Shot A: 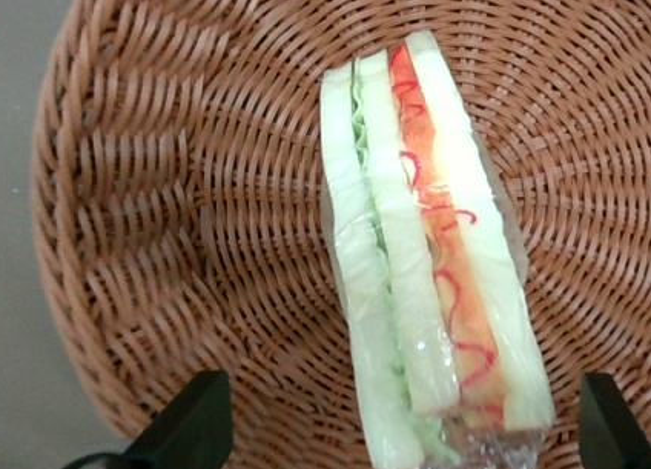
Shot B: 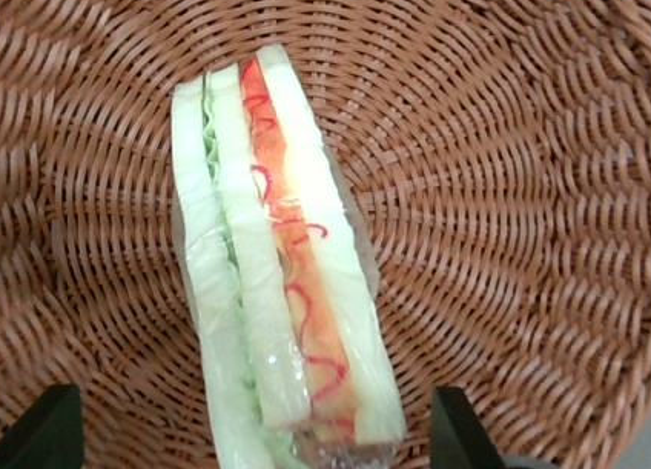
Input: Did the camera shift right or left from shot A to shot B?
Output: Right.
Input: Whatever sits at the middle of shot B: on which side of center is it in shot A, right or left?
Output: Right.
